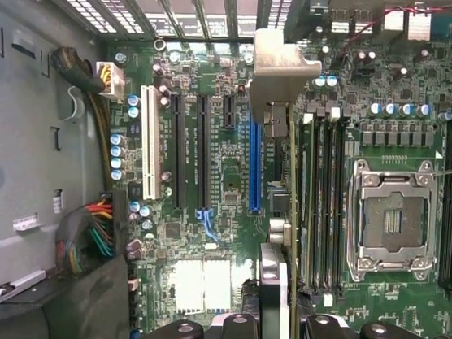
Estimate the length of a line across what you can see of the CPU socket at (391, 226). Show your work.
Physical size ≈ 8.4 cm
Opposite edges: (390, 271), (393, 171)
Size in pixels = sqrt((393 - 390)^2 + (271 - 171)^2) = 100 px
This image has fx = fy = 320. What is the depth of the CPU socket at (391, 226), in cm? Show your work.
Distance from the camera = focal length * physical size / size in pixels = 320 * 8.4 / 100 = 26.9 cm
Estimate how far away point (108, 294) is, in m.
0.208
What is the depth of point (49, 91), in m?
0.189
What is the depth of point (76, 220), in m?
0.198
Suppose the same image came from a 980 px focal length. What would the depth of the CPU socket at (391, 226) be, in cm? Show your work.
Distance from the camera = focal length * physical size / size in pixels = 980 * 8.4 / 100 = 82.3 cm
